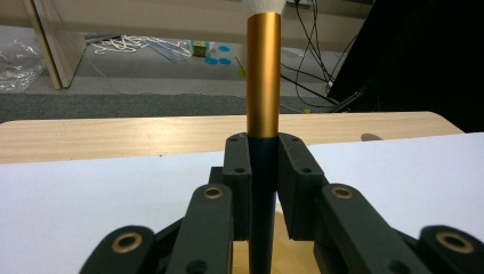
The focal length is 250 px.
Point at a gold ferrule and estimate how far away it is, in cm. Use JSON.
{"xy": [263, 22], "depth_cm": 8.4}
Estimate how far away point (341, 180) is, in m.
0.317
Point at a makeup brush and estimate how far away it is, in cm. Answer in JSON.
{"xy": [263, 126], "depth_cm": 8.9}
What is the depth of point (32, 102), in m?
1.316
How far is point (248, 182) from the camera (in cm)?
7.0
